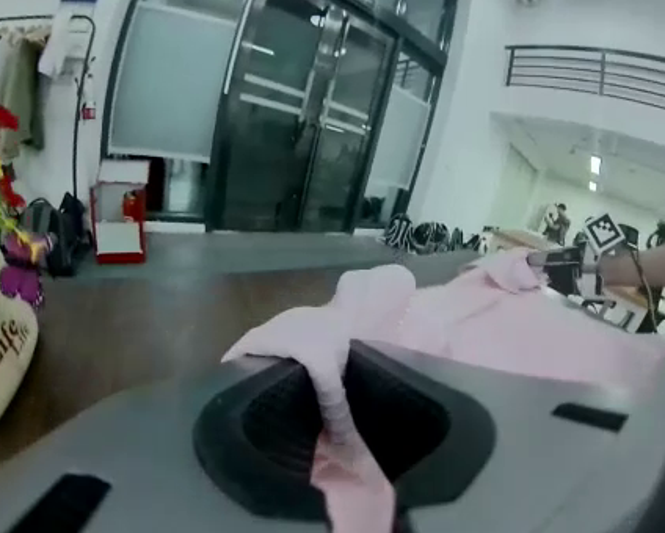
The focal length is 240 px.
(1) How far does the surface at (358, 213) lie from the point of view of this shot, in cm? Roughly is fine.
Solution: That's 286 cm.
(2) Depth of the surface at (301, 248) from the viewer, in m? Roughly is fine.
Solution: I'd estimate 2.29 m.
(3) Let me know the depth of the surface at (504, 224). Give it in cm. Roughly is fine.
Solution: Somewhere near 529 cm.
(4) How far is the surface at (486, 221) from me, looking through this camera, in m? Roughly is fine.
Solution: Roughly 4.47 m.
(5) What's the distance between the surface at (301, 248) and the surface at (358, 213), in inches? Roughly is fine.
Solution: The distance is about 38 in.
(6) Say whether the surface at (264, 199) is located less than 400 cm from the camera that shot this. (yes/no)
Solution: yes
